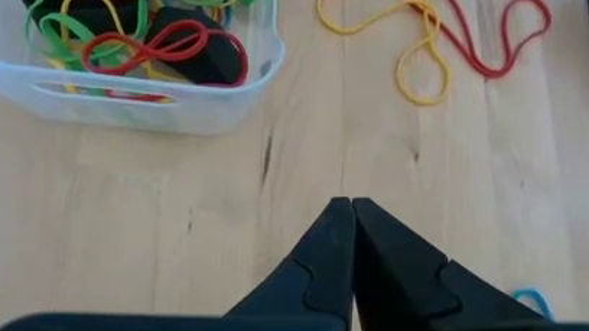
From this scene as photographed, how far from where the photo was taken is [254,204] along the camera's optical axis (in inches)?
9.83

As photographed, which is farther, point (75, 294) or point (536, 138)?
point (536, 138)

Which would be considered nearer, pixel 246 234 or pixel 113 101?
pixel 113 101

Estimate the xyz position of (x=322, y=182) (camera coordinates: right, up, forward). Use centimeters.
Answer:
(1.6, -0.9, 26.0)

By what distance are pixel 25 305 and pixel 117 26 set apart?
0.139m

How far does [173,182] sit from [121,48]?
7.3 centimetres

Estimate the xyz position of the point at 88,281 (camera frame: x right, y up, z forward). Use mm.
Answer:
(-98, -55, 225)

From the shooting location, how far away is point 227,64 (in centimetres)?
24.0

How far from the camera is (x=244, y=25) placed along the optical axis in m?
0.274

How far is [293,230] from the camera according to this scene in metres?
0.251

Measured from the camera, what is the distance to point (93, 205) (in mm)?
233

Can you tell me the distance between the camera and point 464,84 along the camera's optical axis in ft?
0.969

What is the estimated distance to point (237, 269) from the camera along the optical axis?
0.240 m

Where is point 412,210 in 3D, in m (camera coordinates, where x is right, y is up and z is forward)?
(0.067, -0.025, 0.267)

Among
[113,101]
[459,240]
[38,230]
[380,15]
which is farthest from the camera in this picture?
[380,15]

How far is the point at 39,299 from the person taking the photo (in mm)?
218

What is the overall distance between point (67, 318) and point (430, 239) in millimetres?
249

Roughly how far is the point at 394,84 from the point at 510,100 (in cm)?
8.0

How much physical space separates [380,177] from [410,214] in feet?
0.088

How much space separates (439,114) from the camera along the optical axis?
0.938ft

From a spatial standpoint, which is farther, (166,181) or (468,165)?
(468,165)

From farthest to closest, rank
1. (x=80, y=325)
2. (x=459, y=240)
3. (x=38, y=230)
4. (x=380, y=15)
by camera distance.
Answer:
(x=380, y=15) > (x=459, y=240) > (x=38, y=230) > (x=80, y=325)

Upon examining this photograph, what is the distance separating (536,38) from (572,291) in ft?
0.545
